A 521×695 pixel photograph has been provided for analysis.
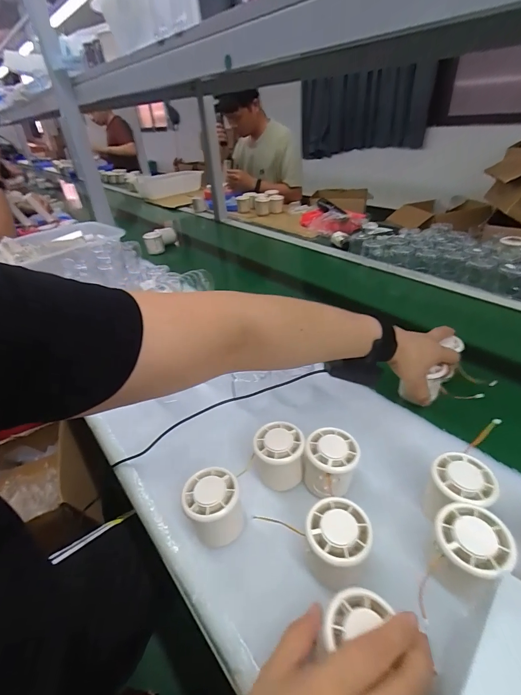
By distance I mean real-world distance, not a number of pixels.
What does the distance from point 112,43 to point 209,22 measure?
40.0cm

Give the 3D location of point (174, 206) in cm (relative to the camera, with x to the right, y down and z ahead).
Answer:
(-42.9, -70.3, 168.8)

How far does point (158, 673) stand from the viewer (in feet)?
2.782

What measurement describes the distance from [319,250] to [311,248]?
0.040 m

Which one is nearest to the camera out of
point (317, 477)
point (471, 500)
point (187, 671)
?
point (471, 500)

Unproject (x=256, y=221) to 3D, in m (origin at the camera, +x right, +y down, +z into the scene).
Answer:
(-0.016, -0.524, 1.414)

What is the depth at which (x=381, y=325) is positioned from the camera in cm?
39.1

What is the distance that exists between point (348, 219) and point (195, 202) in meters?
0.817

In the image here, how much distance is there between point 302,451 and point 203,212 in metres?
1.432

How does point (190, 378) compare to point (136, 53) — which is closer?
point (190, 378)

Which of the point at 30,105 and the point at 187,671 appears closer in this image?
the point at 187,671

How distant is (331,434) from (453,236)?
77.2 cm

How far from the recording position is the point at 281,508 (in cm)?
36.3

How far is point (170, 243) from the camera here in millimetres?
1139

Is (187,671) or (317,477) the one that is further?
(187,671)

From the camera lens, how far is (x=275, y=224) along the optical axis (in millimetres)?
1379

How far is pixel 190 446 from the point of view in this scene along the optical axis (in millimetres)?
438

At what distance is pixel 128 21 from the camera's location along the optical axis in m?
0.580

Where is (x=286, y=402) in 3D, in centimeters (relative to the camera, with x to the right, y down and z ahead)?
(3.6, 7.8, 48.5)

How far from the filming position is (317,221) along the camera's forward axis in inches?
45.22

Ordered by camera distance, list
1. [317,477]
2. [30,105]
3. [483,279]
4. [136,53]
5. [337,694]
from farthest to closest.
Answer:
[30,105] > [483,279] > [136,53] > [317,477] > [337,694]

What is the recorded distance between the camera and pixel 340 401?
18.63 inches

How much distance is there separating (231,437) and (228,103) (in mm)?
1686
